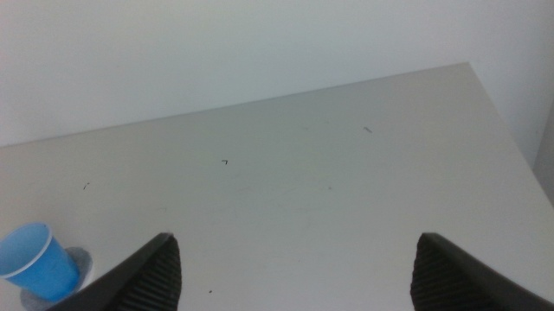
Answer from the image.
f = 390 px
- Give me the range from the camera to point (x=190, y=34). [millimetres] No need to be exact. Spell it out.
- five hundred seventy-seven millimetres
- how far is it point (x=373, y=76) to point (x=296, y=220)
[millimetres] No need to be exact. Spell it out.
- two hundred ninety millimetres
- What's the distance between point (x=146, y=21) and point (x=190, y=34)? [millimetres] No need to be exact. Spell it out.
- sixty-two millimetres
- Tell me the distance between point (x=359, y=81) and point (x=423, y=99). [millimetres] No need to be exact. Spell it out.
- one hundred eight millimetres
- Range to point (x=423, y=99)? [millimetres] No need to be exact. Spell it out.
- five hundred sixty-seven millimetres
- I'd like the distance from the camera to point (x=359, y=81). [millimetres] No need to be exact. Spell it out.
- six hundred thirty-one millimetres
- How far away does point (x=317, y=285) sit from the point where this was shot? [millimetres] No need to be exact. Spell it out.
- three hundred ninety-nine millimetres
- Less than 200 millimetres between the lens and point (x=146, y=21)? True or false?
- false
